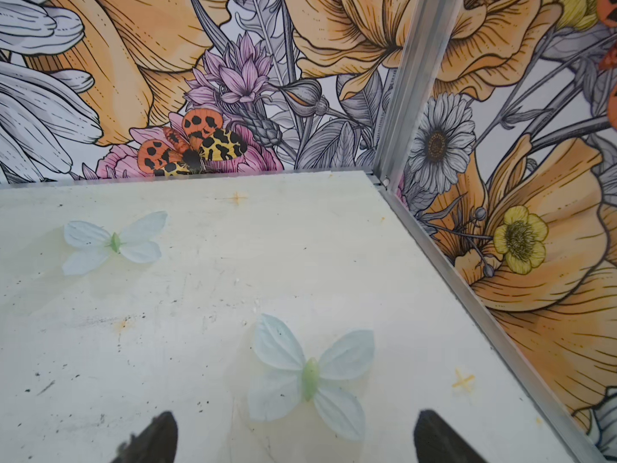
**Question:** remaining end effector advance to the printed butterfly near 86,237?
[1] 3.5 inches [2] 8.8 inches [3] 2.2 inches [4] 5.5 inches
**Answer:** 2

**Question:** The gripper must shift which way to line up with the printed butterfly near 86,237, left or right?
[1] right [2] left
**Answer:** 2

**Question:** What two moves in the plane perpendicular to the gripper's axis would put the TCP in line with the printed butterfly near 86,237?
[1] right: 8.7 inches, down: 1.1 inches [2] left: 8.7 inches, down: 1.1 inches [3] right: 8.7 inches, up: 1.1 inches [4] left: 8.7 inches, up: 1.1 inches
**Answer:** 2

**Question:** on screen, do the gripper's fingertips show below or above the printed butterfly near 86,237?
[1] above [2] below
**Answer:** 2

